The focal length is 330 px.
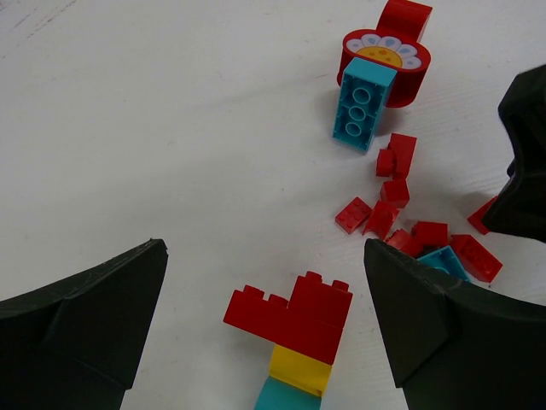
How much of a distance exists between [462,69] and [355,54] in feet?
0.378

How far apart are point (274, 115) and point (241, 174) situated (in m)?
0.062

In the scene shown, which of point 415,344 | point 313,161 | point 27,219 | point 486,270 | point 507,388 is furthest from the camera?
point 27,219

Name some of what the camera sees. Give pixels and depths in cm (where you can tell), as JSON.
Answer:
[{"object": "teal square brick", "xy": [442, 260], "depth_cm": 21.7}, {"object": "teal block", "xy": [287, 400]}]

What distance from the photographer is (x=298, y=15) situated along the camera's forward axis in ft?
1.080

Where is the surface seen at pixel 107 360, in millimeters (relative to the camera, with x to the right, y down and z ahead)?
(-51, 46, 101)

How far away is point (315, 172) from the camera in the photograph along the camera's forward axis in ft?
0.892

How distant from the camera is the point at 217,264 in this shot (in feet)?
0.853

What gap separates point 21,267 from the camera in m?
0.287

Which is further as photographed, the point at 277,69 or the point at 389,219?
the point at 277,69

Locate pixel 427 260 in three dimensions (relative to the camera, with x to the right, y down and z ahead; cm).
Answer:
(10.0, 3.3, 21.8)

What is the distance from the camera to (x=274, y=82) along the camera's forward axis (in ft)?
1.009

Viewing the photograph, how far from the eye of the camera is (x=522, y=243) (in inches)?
9.04

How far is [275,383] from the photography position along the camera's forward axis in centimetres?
17.9

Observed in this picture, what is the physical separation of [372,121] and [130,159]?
8.45 inches

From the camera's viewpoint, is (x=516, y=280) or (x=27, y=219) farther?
(x=27, y=219)

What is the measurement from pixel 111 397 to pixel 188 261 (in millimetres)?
163

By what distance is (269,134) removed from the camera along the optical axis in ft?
0.953
